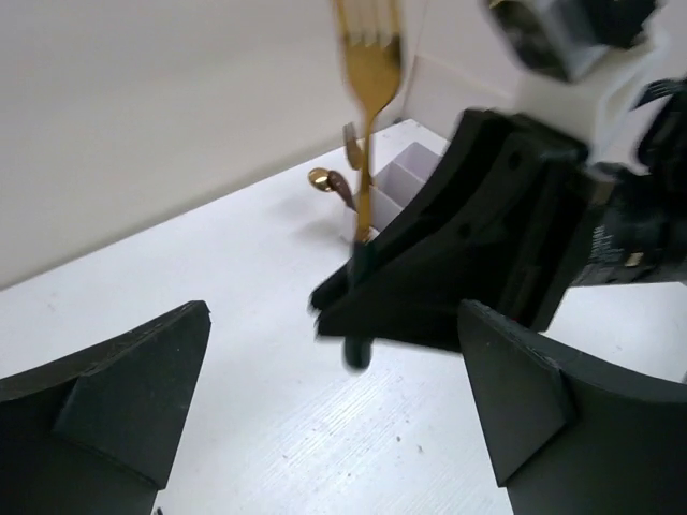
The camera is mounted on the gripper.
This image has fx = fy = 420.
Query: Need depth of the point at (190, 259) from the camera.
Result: 63.7 cm
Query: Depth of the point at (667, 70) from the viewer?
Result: 60.3 cm
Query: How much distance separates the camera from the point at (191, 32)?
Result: 53.7 cm
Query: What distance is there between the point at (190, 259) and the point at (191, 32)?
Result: 31.0 cm
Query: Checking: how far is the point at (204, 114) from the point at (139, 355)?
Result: 60.0 cm
